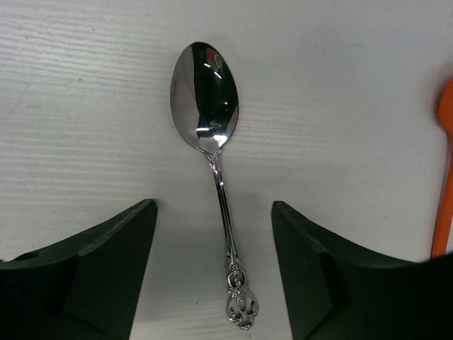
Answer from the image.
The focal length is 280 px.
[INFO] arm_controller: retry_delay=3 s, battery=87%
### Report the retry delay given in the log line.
The retry delay is 3 s.

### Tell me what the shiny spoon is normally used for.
It is normally used for eating or stirring food and drinks.

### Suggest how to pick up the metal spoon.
Grip it gently across the handle.

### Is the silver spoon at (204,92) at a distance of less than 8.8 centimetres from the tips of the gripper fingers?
Yes.

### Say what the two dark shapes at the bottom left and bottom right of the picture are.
They are the fingers of the gripper.

